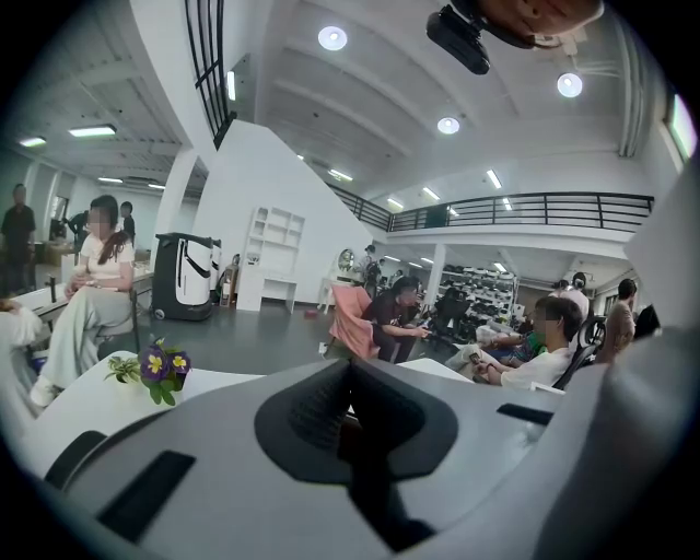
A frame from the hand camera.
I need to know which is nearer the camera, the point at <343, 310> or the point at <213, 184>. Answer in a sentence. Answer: That would be the point at <343, 310>.
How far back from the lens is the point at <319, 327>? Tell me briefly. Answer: Roughly 269 centimeters.
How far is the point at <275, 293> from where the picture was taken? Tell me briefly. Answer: Maybe 335 centimeters.
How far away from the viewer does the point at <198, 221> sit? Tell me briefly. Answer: Maybe 241 centimeters.
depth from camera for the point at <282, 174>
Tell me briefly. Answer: Roughly 301 centimeters from the viewpoint.
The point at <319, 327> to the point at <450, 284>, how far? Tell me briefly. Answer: Roughly 367 centimeters.
